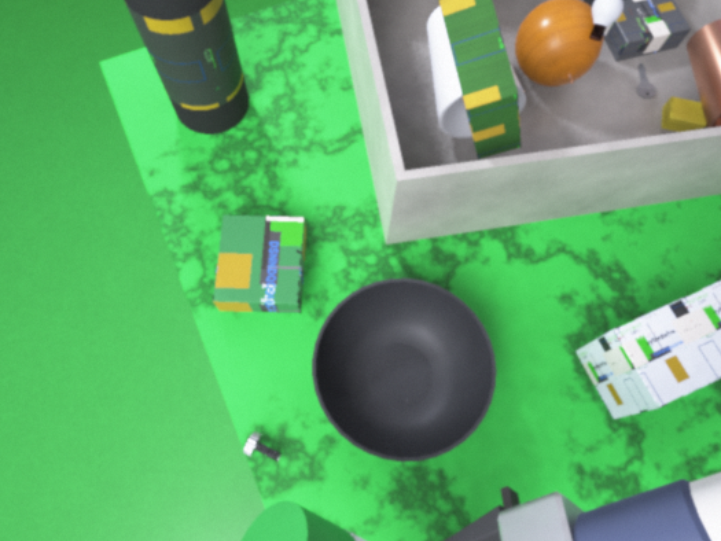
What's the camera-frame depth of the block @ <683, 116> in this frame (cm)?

~57.3 cm

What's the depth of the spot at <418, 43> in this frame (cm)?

~62.2 cm

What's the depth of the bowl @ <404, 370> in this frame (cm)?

~49.6 cm

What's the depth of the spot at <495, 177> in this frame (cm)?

~45.2 cm

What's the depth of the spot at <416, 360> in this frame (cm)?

~49.9 cm

